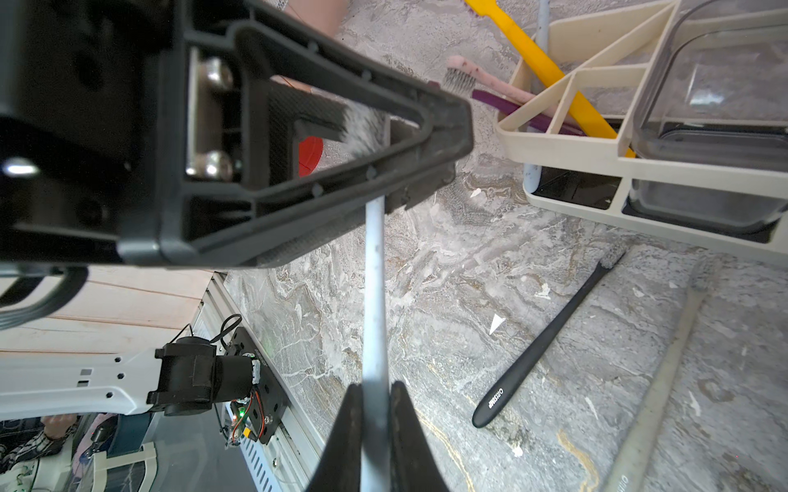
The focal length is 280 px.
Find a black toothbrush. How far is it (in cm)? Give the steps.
Location: (499, 395)
Opposite edges: (474, 426), (618, 243)
Size in the image = √((618 − 474)² + (426 − 243)²) = 233 px
Actual size ≈ 18.8 cm
Distance = focal length × actual size ÷ size in the image = 280 × 18.8 ÷ 233 = 22.6 cm
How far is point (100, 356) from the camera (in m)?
0.301
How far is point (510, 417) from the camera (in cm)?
23.7
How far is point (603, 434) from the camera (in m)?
0.200
